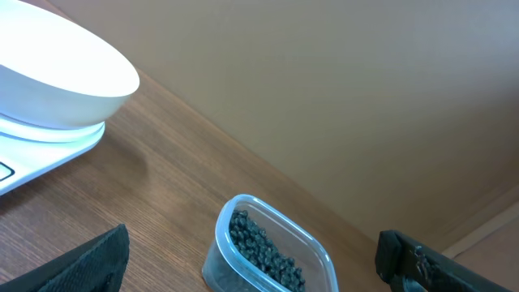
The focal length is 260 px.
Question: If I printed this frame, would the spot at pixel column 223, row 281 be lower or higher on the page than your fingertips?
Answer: The spot at pixel column 223, row 281 is lower in the frame.

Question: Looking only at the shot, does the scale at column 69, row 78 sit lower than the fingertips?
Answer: No.

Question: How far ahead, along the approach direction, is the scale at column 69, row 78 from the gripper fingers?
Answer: 0.270 m more.

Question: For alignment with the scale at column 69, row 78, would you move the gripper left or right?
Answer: Left!

